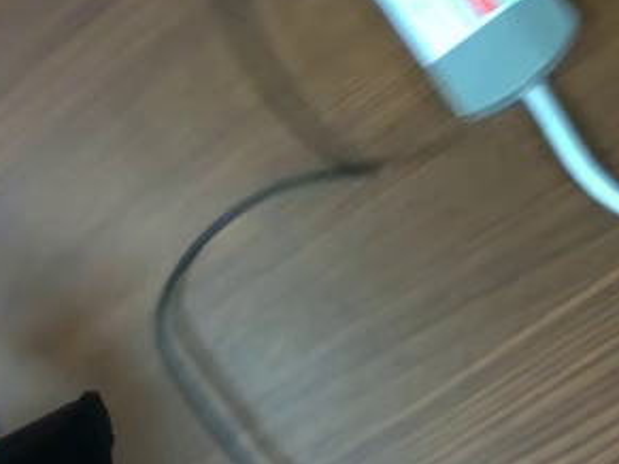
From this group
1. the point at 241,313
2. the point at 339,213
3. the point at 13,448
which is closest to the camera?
the point at 13,448

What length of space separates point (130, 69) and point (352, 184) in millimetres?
144

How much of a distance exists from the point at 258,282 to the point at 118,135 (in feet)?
0.380

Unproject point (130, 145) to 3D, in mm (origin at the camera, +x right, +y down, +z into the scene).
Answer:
(-95, -48, 402)

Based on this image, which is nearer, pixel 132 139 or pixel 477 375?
pixel 477 375

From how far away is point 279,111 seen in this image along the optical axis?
0.366 meters

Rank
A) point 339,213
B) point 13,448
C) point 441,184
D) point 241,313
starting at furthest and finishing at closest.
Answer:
point 241,313
point 339,213
point 441,184
point 13,448

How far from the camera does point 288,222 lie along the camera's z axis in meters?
0.367

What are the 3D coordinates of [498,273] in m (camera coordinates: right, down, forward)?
(0.091, 0.020, 0.324)

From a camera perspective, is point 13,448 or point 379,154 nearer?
point 13,448

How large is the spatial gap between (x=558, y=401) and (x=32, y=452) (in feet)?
0.915

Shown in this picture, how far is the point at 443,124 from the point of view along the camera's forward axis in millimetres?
332

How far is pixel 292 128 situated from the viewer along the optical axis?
0.364m

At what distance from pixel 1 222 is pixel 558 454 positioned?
0.334 meters

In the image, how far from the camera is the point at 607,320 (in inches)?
12.02

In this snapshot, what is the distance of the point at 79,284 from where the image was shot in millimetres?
418

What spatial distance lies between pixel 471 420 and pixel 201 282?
0.159m

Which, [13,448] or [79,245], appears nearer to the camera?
[13,448]

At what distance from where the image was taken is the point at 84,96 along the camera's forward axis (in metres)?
0.413

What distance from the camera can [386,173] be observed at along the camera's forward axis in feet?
1.131

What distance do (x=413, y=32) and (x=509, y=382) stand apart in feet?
0.564

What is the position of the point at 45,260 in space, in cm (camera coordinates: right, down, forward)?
(-14.5, 1.5, 42.6)

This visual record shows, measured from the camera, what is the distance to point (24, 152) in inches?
16.94
